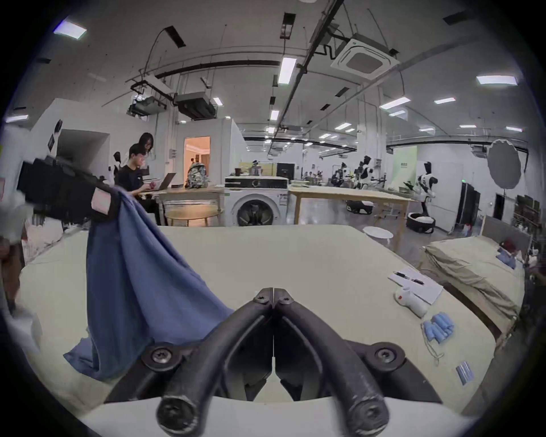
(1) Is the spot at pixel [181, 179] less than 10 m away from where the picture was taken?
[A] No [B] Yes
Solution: [B]
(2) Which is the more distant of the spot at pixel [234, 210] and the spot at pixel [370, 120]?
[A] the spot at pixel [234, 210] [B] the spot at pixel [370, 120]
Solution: [B]
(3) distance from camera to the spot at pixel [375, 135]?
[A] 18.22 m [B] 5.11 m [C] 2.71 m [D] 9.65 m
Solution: [B]
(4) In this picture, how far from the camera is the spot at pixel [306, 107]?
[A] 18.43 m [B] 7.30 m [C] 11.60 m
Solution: [B]
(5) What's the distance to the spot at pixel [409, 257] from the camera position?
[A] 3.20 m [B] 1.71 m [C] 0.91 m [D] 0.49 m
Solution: [B]
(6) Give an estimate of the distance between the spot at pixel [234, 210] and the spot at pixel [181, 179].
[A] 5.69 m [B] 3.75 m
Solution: [A]
